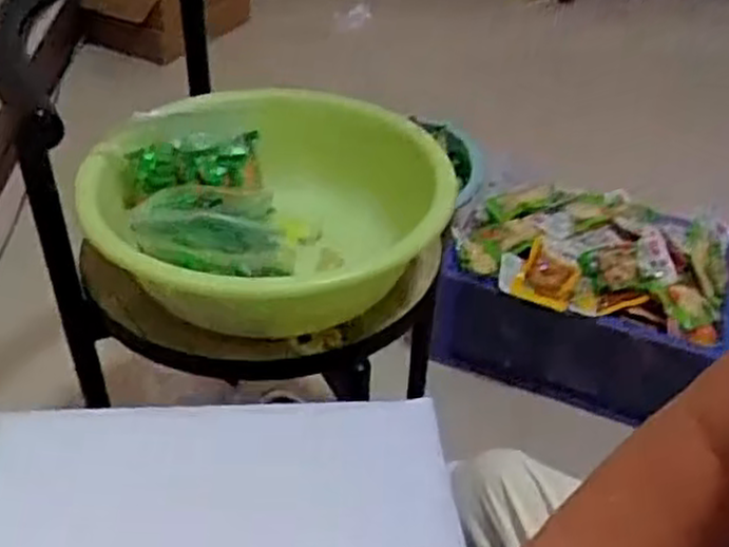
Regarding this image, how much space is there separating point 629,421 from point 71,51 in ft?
4.83

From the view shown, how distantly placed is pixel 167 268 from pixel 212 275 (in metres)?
0.04

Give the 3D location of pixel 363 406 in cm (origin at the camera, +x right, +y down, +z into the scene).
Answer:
(-0.1, 10.0, 62.9)

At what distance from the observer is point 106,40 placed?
1945mm

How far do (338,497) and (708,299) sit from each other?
789 mm

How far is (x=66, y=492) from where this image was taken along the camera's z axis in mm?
546

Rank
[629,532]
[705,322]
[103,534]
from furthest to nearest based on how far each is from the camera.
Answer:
1. [705,322]
2. [103,534]
3. [629,532]

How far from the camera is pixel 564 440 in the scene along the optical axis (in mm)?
1168

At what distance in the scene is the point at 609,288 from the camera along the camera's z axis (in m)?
1.17

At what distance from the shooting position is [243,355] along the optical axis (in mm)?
737

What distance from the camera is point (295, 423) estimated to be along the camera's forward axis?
610 millimetres

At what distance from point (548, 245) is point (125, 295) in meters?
0.67

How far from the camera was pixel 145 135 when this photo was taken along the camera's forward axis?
821 millimetres

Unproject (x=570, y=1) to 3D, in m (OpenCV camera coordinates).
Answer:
(0.640, -0.845, 2.578)

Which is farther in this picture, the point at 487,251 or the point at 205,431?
the point at 487,251

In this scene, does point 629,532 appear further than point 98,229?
No

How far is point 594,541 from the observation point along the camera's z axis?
0.39m

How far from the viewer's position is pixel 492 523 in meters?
0.64

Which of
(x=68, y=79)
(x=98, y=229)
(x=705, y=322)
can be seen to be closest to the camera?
(x=98, y=229)

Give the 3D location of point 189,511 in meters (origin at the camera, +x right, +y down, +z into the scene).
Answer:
(-0.115, 0.157, 0.550)

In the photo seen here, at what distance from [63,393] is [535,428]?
74.2 centimetres

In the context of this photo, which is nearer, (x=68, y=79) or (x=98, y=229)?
(x=98, y=229)

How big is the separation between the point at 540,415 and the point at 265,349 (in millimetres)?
597
